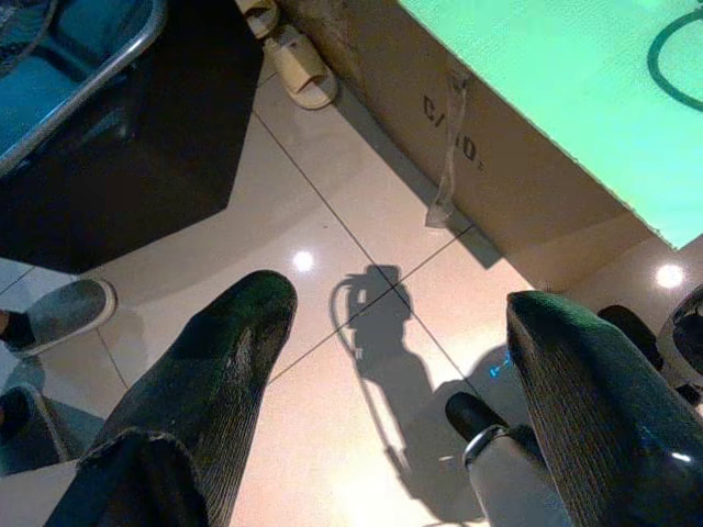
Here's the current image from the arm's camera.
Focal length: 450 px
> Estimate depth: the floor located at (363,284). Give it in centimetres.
Around 77.4 cm.
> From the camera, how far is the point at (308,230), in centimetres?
Around 81.1 cm.
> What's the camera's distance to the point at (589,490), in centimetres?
Around 6.7 cm.
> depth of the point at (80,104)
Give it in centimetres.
Around 57.9 cm.
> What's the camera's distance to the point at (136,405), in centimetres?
Around 6.3 cm.
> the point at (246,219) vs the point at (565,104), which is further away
The point at (246,219).
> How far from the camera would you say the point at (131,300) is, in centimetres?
Around 85.4 cm.
